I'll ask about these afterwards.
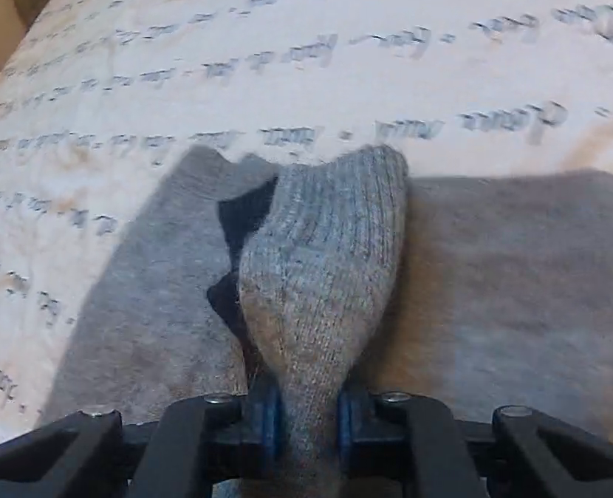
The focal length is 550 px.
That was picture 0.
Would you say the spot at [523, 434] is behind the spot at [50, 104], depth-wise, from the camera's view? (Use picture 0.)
No.

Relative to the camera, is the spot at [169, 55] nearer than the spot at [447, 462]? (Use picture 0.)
No.

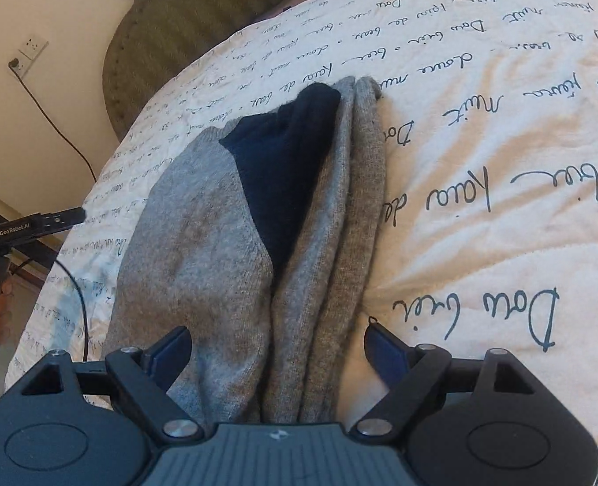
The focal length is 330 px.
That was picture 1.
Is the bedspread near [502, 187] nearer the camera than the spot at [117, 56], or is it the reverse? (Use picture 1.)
The bedspread near [502, 187].

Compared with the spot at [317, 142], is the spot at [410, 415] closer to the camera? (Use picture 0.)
Yes.

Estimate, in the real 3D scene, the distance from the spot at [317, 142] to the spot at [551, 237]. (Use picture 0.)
14.1 centimetres.

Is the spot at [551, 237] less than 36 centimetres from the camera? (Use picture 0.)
Yes.

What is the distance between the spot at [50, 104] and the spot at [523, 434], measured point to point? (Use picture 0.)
60.8 centimetres.

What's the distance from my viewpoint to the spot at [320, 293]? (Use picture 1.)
14.5 centimetres.

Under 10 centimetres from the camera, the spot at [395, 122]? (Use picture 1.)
No.

